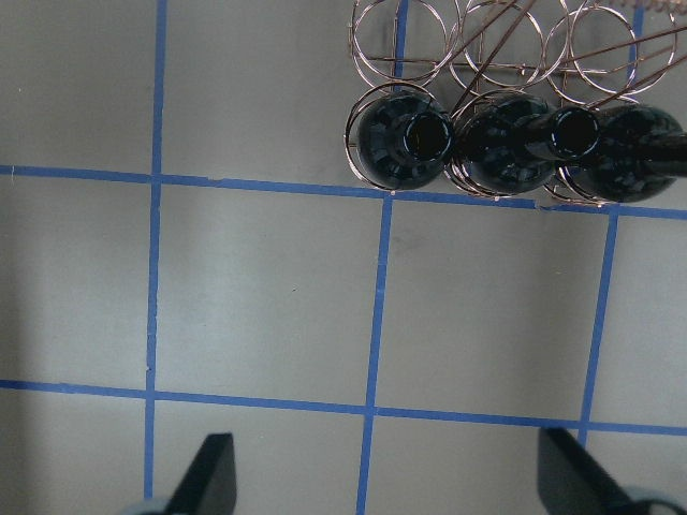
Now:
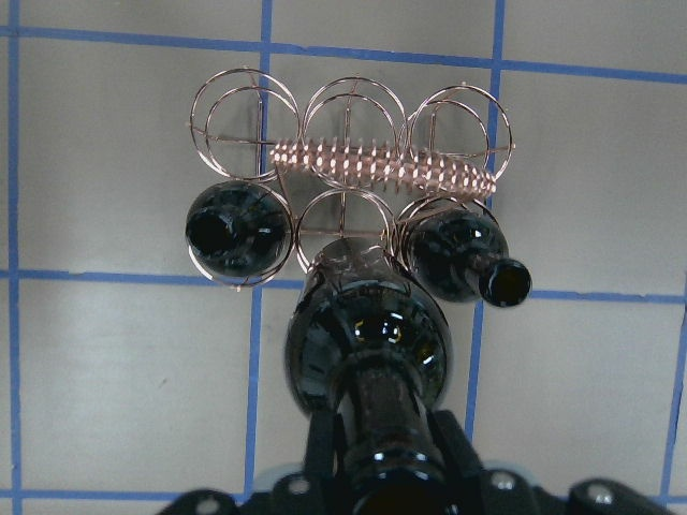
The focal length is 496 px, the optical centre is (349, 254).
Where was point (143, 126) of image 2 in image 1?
[284, 34]
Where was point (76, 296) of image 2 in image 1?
[214, 203]
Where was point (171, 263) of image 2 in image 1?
[306, 172]
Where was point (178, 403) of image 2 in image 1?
[306, 312]
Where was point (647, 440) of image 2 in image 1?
out of view
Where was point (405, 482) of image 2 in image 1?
moved
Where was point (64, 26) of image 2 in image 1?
out of view
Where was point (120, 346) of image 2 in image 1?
[254, 253]
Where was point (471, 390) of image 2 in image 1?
[598, 311]
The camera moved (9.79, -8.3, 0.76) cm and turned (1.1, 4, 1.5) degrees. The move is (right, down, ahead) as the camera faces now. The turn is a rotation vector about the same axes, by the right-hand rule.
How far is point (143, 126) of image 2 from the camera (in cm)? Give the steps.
Match in image 1: (284, 34)
Lens distortion: small
Without the rotation = (284, 34) rotated by (-1.1, -4, -1.5) degrees = (243, 45)
Shift in x = 243 - 143 = 100 px
Pixels from centre = 243 - 349 = -106 px
Depth = (focal length × move right - pixels from centre × move ahead) / shift = (496 × 9.79 - (-106) × 0.76) / 100 = (4855.84 - (-80.56)) / 100 = 4936.4 / 100 = 49.4 cm
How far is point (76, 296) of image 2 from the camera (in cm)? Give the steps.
Match in image 1: (214, 203)
Lens distortion: small
Without the rotation = (214, 203) rotated by (-1.1, -4, -1.5) degrees = (175, 216)
Shift in x = 175 - 76 = 99 px
Pixels from centre = 175 - 349 = -174 px
Depth = (focal length × move right - pixels from centre × move ahead) / shift = (496 × 9.79 - (-174) × 0.76) / 99 = (4855.84 - (-132.24)) / 99 = 4988.08 / 99 = 50.4 cm
